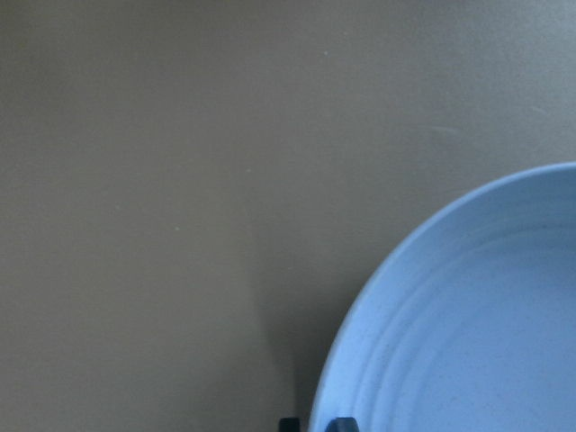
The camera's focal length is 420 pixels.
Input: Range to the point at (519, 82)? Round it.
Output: Approx. 18cm.
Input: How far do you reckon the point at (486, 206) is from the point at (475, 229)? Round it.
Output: Approx. 1cm.
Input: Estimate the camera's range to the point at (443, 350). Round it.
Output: Approx. 16cm.
